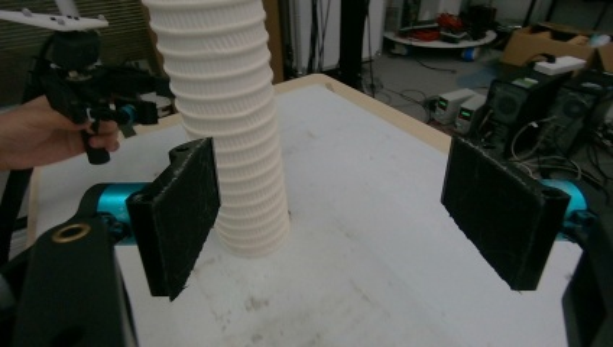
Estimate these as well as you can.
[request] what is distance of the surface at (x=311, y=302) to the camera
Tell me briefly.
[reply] Somewhere near 28.3 cm.
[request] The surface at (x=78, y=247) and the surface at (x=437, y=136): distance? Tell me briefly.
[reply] ~51.1 cm
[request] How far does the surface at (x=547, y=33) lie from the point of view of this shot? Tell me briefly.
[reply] Somewhere near 226.7 cm.
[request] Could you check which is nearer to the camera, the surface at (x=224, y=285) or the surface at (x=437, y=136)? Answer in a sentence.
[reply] It looks like the surface at (x=224, y=285) is nearer.
